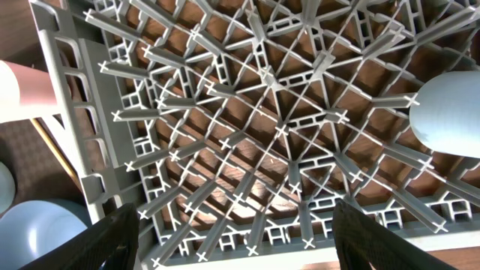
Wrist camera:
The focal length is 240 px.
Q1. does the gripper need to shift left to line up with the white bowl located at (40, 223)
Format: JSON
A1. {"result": true}

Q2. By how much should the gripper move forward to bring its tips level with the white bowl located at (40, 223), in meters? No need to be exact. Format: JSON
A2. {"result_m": 0.22}

